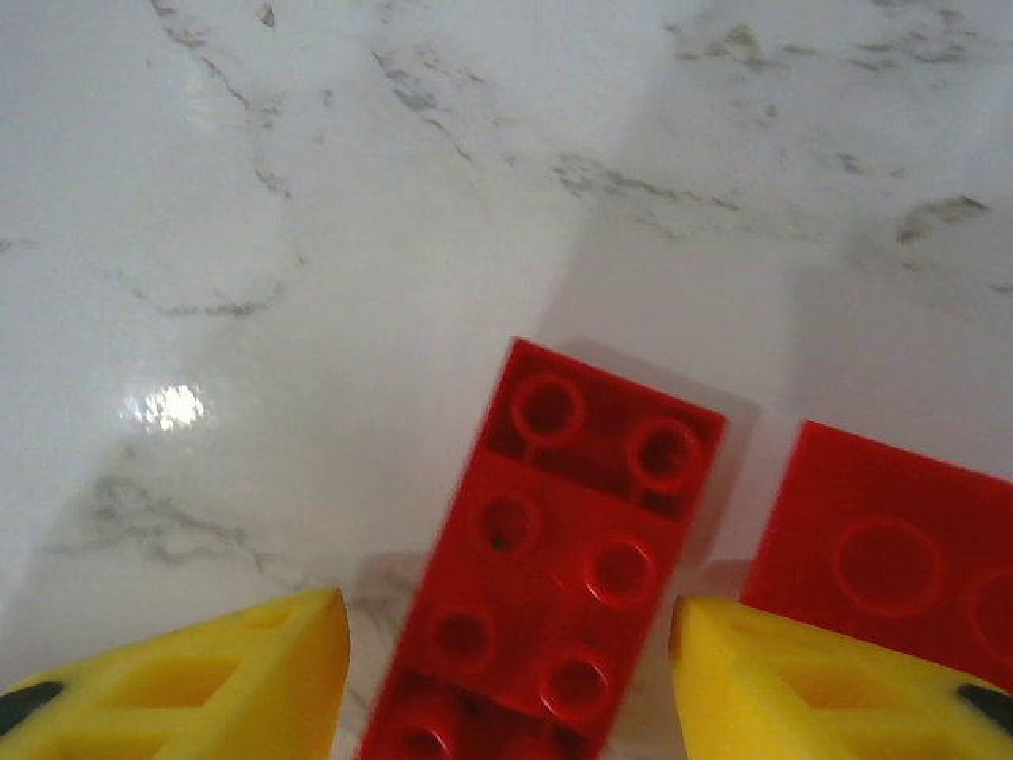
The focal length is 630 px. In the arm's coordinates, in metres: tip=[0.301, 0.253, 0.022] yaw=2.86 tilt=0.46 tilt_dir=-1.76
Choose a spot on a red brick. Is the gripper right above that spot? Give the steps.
Red brick: at (561, 588)
Going straight down, the gripper lands at: (510, 625)
Offset right in the image ≈ 0.008 m
Offset up in the image ≈ 0.010 m
Image right, in the arm's axes = (cos(yaw), sin(yaw)) = (cos(2.86), sin(2.86)) = (-0.961, 0.278)
Image up, in the arm's axes = (-sin(yaw), cos(yaw)) = (-0.278, -0.961)
Move = offset right × image right + offset up × image up = 0.008 × (-0.961, 0.278) + 0.010 × (-0.278, -0.961) = (-0.010, -0.007) m
New position = tip + move = (0.301, 0.253) + (-0.010, -0.007) = (0.291, 0.246) m
Length of the move = √((-0.010)² + (-0.007)²) = 0.012 m
Lined up (within 0.02 m)? 0.012 < 0.02, so yes
